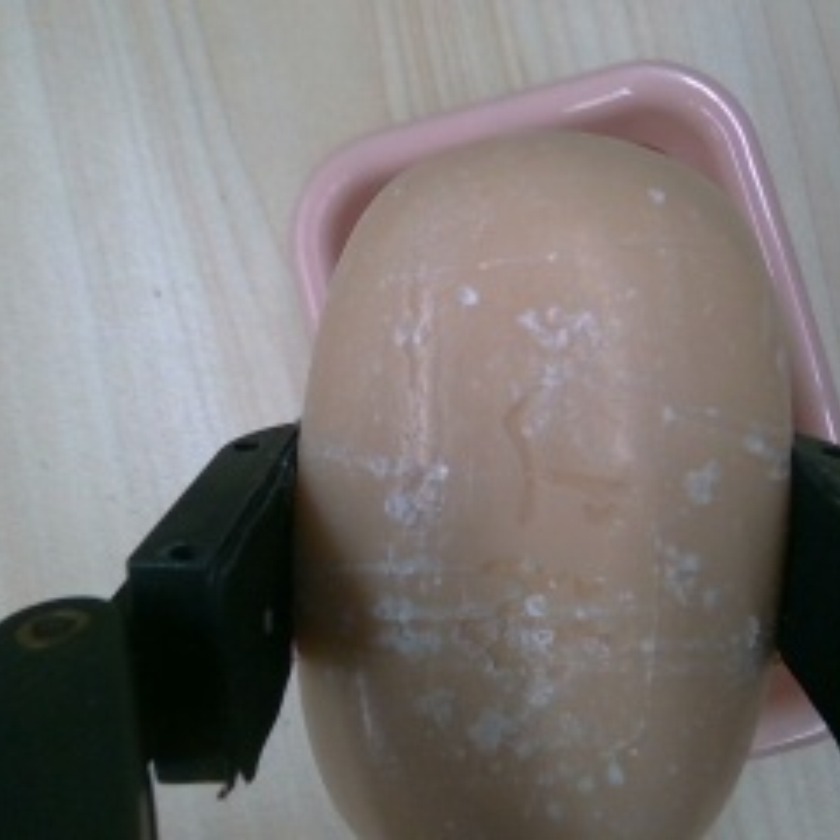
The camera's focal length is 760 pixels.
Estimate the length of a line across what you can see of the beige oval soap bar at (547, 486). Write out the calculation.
True size ≈ 5.2 cm
Edges: (299, 486), (785, 486)
Size in pixels = 785 − 299 = 486 px
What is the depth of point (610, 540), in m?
0.072
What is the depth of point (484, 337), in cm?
7.4
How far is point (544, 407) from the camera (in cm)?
7.3
